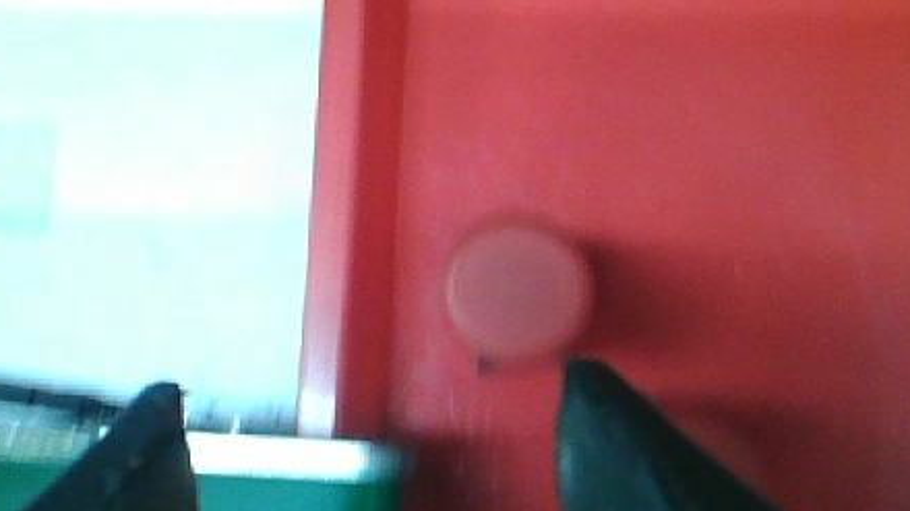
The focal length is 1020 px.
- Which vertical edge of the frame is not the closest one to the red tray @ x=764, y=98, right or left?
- Left
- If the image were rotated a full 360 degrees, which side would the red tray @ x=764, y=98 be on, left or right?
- Right
